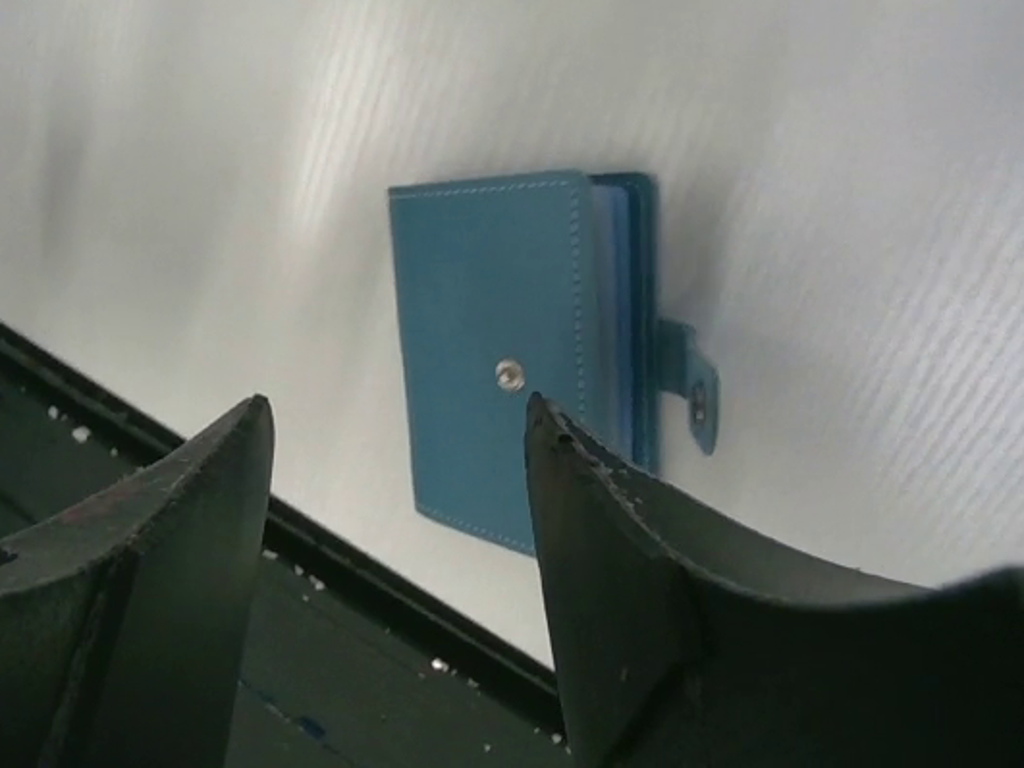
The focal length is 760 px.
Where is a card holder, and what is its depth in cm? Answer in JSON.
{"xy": [527, 274], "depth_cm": 19.3}
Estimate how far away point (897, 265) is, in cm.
18.7
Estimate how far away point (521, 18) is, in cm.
21.8
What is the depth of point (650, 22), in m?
0.203
